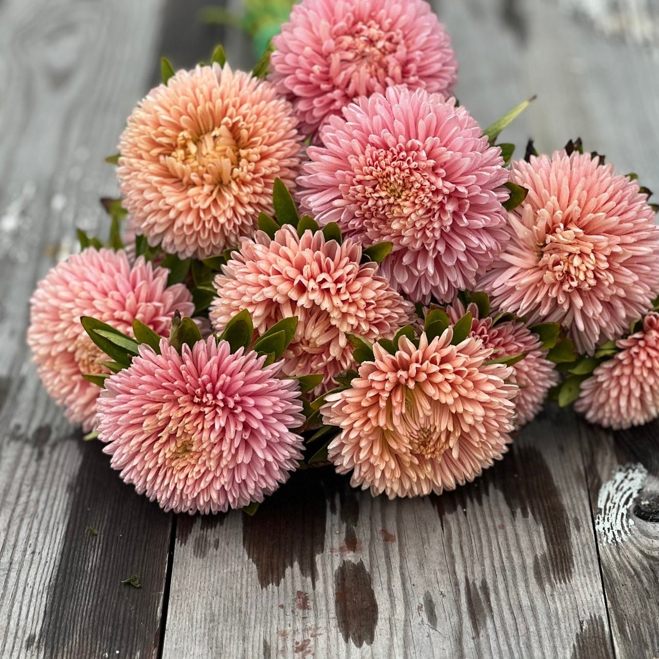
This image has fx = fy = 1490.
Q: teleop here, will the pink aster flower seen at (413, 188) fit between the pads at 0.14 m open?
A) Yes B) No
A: A
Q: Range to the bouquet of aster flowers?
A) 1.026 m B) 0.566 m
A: B
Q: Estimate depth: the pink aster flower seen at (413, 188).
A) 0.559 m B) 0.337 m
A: A
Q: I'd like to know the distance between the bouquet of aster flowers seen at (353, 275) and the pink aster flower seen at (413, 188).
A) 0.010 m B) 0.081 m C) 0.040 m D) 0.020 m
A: C
